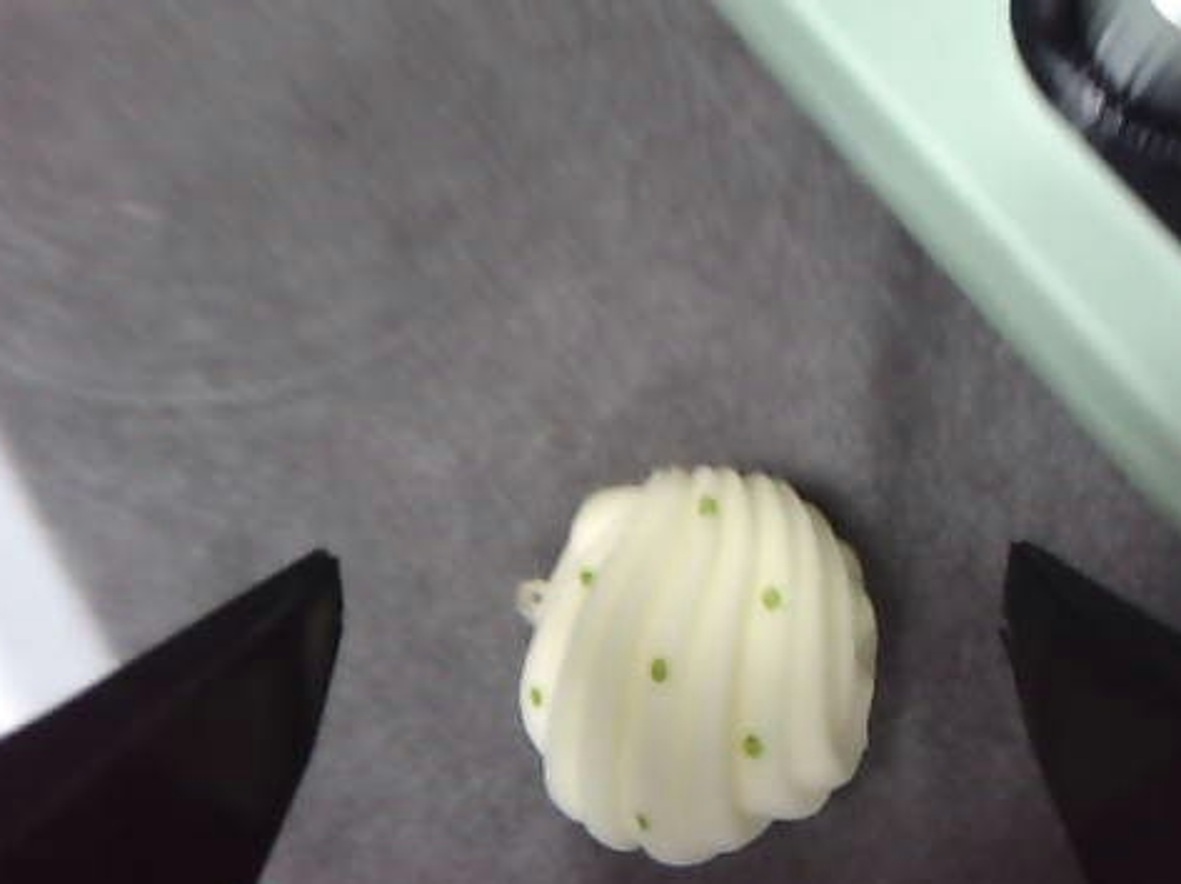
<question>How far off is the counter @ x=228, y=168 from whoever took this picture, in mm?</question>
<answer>Looks like 221 mm.</answer>
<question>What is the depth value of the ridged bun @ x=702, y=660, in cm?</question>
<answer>It's roughly 16.1 cm from the lens.</answer>
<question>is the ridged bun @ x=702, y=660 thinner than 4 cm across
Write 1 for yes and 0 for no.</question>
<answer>0</answer>
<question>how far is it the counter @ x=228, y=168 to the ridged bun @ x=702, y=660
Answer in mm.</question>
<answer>Straight line: 134 mm.</answer>
